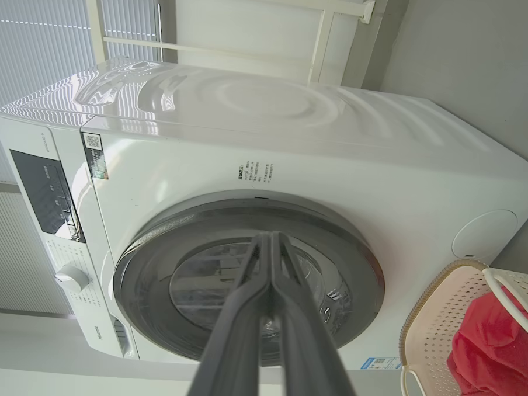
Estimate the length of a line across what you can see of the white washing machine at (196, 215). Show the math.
Actual size: about 78.2 cm
Endpoints: (26, 199), (503, 246)
Size in the image = sqrt((503 - 26)^2 + (246 - 199)^2) = 479 px
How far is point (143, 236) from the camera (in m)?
0.415
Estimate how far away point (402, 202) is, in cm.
42.5
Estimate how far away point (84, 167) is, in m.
0.392
